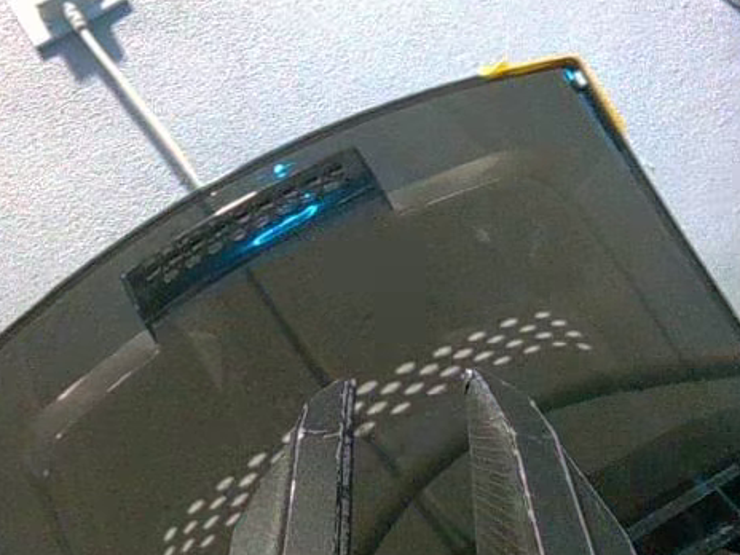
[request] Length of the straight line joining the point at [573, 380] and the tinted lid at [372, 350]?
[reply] 4.4 in
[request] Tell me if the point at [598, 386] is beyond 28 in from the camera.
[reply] no
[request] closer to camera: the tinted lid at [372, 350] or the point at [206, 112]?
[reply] the tinted lid at [372, 350]
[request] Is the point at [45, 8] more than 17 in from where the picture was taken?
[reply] yes
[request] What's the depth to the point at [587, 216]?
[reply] 15.4 in
